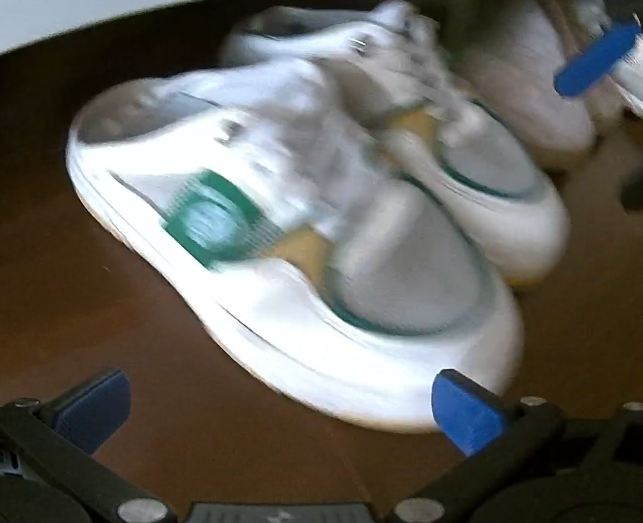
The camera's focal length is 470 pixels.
Need to know if the spot at (93, 489) is further from the camera than the spot at (543, 382).
no
what is distance of the spot at (606, 202) to the camera
I need it in centimeters. A rough figure will do.
33
The spot at (597, 436) is how far from the camera? I need it in centimeters. A rough figure will do.
8
Depth estimate for the spot at (75, 489), please. I need it in centimeters. A rough figure will do.
6
